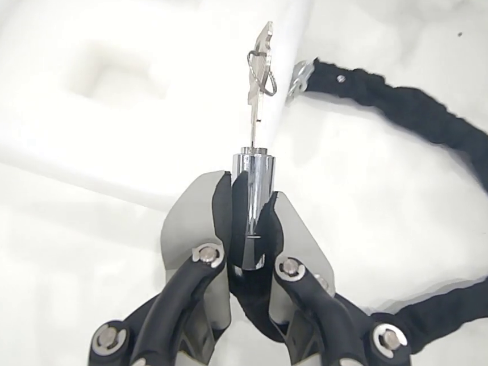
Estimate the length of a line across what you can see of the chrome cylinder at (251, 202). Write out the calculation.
True size: about 5.1 cm
Endpoints: (248, 270), (254, 148)
Size in the image = sqrt((254 - 248)^2 + (270 - 148)^2) = 122 px
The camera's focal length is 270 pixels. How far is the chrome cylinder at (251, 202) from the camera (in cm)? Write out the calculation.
Distance = focal length * true size / size in the image = 270 * 5.1 / 122 = 11.3 cm
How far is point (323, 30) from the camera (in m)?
0.243
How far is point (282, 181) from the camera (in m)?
0.196
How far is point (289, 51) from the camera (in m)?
0.180
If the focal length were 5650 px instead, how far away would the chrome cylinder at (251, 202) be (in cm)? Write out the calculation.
Distance = focal length * true size / size in the image = 5650 * 5.1 / 122 = 236.2 cm
